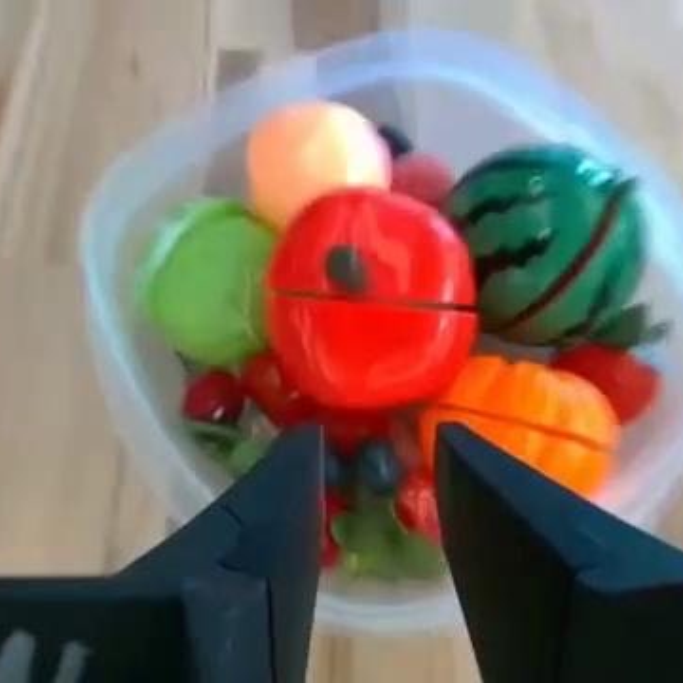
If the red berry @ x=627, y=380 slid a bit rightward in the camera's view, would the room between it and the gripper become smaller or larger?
larger
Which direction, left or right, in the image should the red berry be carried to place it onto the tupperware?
left
